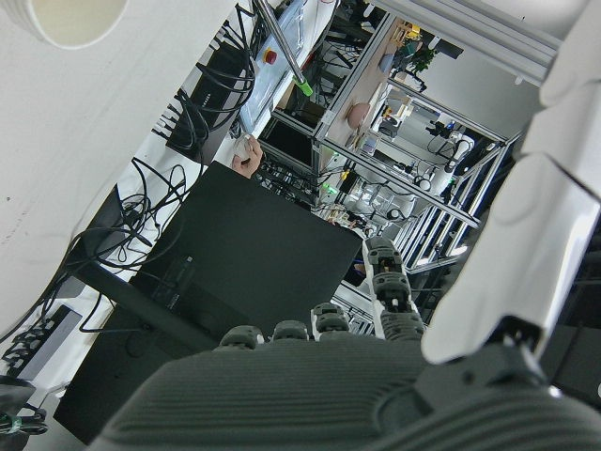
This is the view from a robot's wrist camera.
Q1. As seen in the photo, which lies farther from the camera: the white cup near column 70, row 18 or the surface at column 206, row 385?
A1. Of the white cup near column 70, row 18 and the surface at column 206, row 385, the more distant from the viewpoint is the white cup near column 70, row 18.

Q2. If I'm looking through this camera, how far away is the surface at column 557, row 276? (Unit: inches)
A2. The distance between the lens and the surface at column 557, row 276 is 2.9 inches.

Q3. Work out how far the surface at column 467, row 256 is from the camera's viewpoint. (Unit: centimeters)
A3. Relative to the camera, the surface at column 467, row 256 sits at a depth of 8.9 centimeters.

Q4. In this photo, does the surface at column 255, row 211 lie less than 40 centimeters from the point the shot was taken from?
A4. Nope.

